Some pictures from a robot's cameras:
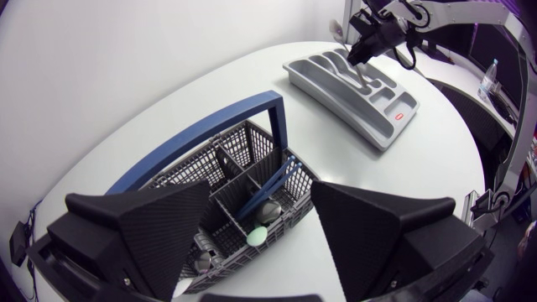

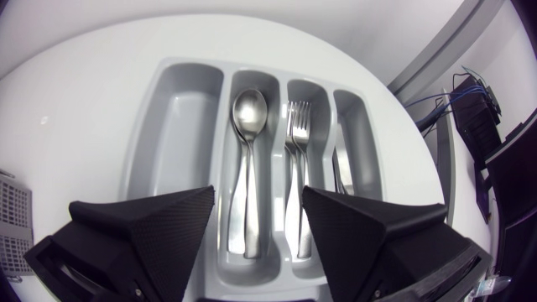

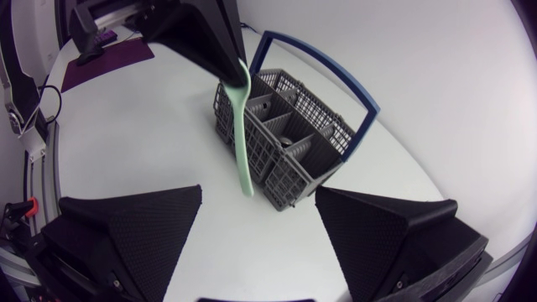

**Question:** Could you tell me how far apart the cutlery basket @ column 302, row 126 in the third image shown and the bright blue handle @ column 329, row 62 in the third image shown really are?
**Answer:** 0.110 m.

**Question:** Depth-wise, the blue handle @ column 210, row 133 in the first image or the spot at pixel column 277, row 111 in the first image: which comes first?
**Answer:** The blue handle @ column 210, row 133 in the first image.

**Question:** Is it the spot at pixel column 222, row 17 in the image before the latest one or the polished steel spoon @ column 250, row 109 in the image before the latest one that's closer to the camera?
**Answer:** The polished steel spoon @ column 250, row 109 in the image before the latest one.

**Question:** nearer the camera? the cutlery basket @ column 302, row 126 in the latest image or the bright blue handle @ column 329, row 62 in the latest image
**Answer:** The bright blue handle.

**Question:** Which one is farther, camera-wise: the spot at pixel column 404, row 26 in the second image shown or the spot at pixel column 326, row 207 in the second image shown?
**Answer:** The spot at pixel column 404, row 26 in the second image shown.

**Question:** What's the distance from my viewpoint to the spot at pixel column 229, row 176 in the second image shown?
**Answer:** 0.208 m.

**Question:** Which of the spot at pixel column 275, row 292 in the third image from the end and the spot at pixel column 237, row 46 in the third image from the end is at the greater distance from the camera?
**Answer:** The spot at pixel column 237, row 46 in the third image from the end.

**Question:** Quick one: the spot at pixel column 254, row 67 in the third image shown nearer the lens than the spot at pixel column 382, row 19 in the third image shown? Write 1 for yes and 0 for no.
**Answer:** 1

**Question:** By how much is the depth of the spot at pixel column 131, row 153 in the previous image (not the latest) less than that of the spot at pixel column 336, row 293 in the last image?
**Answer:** 0.073 m.

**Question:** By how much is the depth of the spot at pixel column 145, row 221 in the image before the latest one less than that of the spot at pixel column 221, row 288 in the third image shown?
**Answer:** 0.153 m.

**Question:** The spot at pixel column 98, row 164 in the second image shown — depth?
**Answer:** 0.176 m.

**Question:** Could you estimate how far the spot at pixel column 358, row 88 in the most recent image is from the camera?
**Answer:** 0.194 m.

